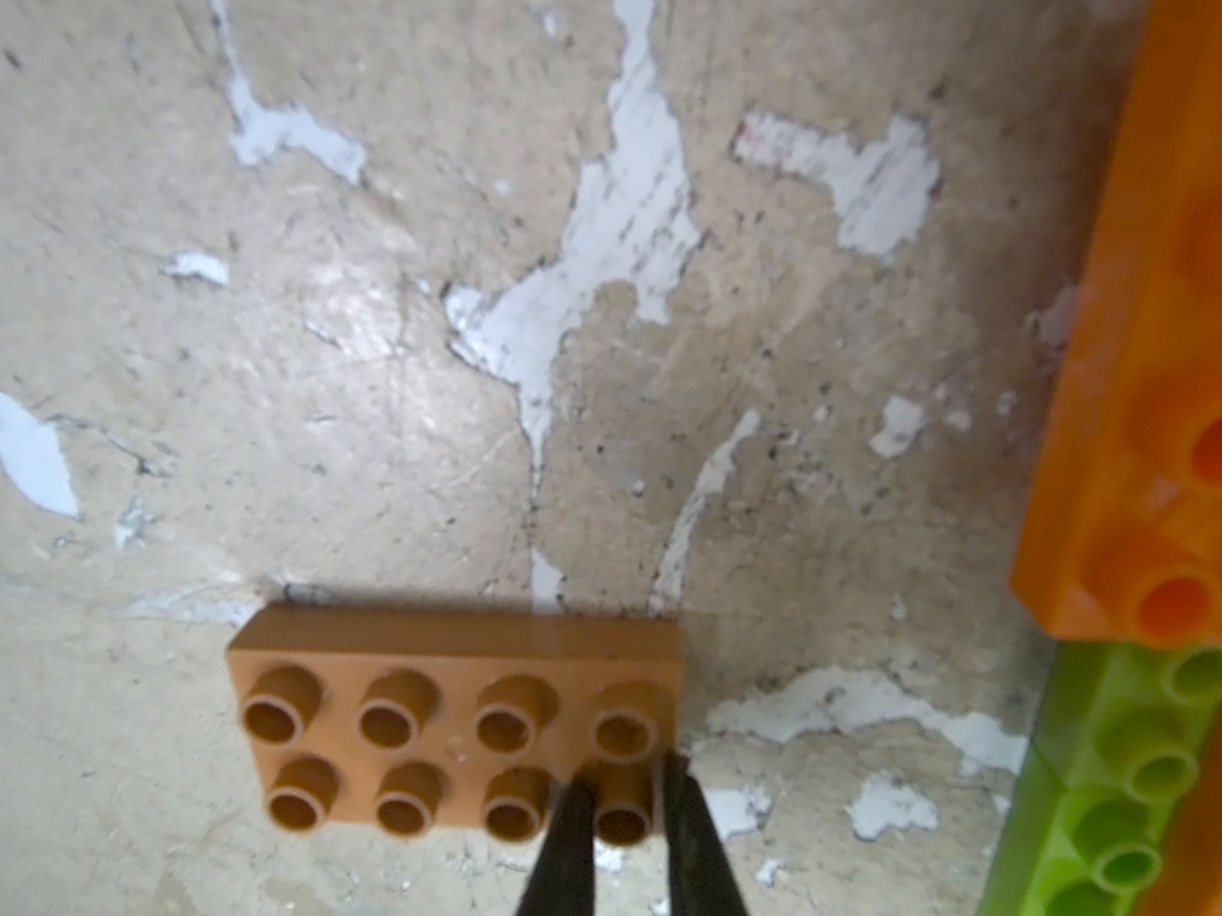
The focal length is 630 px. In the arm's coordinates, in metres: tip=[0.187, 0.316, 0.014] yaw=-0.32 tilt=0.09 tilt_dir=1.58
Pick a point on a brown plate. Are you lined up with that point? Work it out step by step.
Brown plate: at (453, 723)
Going straight down, the gripper lands at: (627, 818)
Gap right in the image ≈ -0.024 m
Gap up in the image ≈ 0.016 m
Image right, in the arm's axes = (cos(yaw), sin(yaw)) = (cos(-0.32), sin(-0.32)) = (0.949, -0.315)
Image up, in the arm's axes = (-sin(yaw), cos(yaw)) = (0.315, 0.949)
Move = gap right × image right + gap up × image up = -0.024 × (0.949, -0.315) + 0.016 × (0.315, 0.949) = (-0.018, 0.023) m
Goal = tip + move = (0.187, 0.316) + (-0.018, 0.023) = (0.169, 0.339) m
Length of the move = √((-0.018)² + 0.023²) = 0.029 m
Lined up (within 0.02 m)? 0.029 ≥ 0.02, so no
